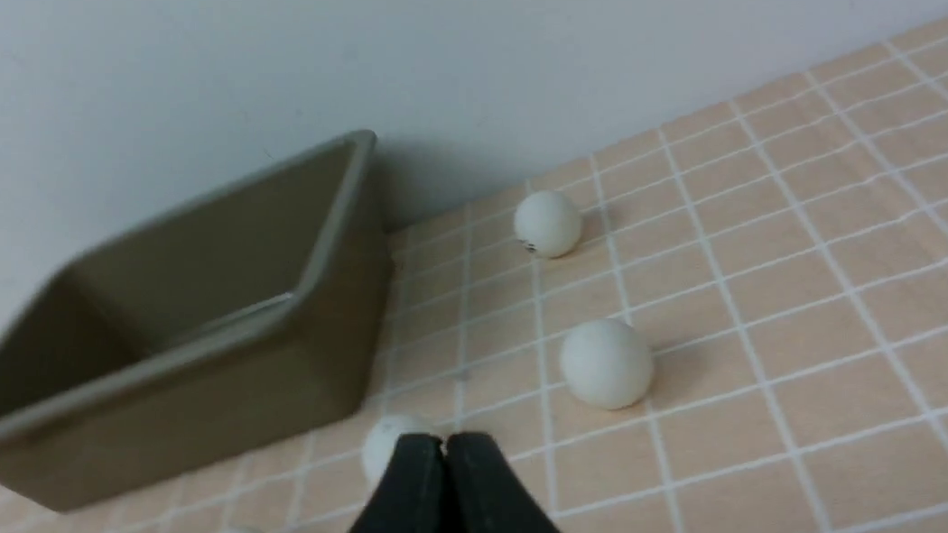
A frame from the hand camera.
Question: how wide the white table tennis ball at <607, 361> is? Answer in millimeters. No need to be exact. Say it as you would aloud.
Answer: thirty-eight millimetres

